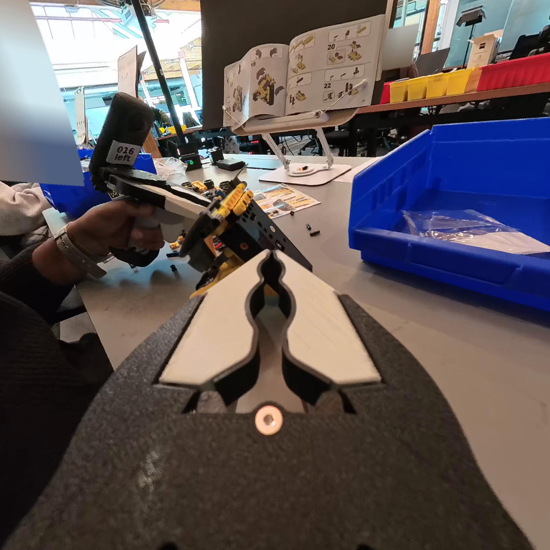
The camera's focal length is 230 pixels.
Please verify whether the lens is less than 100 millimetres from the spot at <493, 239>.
no
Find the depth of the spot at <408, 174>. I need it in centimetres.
34.1 centimetres
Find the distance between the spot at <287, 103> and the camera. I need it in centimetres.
48.5 centimetres
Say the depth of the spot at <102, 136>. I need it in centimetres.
27.4 centimetres
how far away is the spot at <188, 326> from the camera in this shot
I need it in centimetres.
8.1 centimetres
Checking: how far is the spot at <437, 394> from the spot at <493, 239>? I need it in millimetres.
301 millimetres
